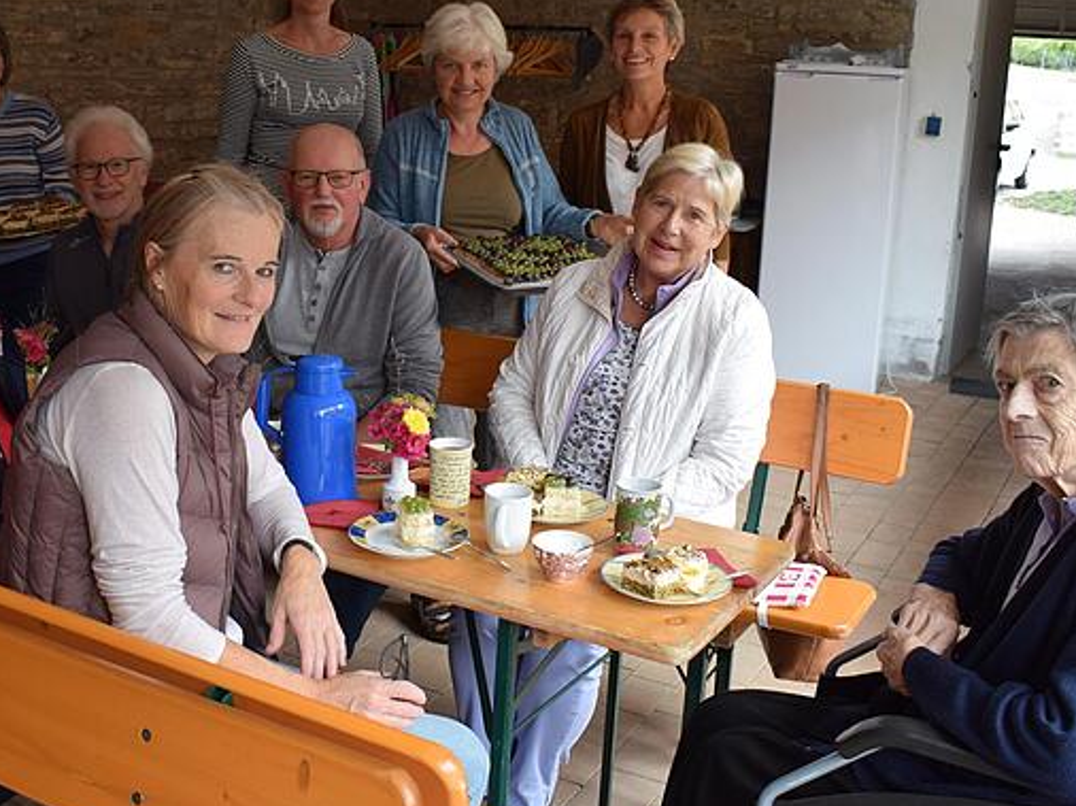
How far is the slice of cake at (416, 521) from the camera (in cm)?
243.9
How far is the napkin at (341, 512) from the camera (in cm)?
262.1
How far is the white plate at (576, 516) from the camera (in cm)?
262.1
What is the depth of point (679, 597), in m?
2.289
